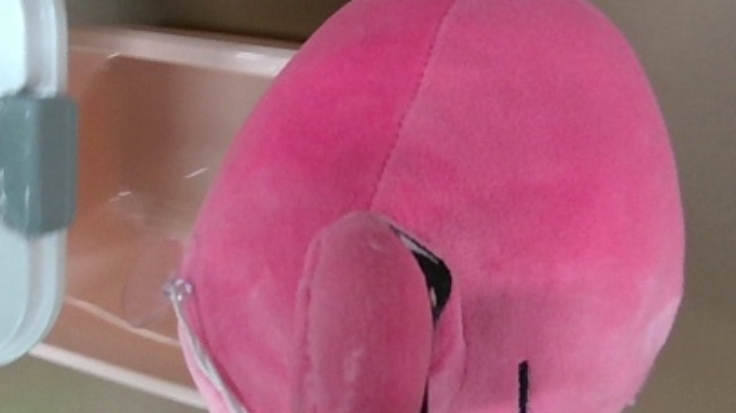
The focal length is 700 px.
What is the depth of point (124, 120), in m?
0.559
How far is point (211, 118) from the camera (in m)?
0.536
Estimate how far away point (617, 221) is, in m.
0.184
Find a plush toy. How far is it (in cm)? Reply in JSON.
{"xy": [443, 211], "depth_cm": 16.7}
